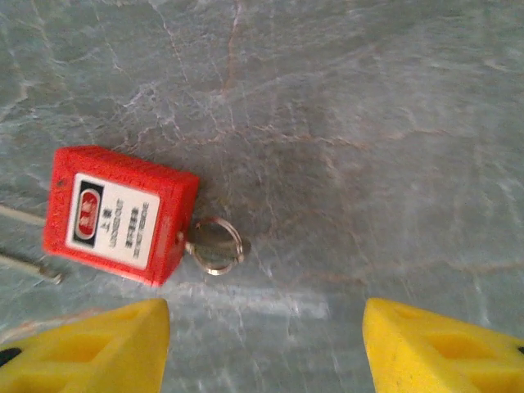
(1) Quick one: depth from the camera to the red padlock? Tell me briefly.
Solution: It's roughly 4.2 inches from the lens.
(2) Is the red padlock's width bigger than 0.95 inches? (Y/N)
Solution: Y.
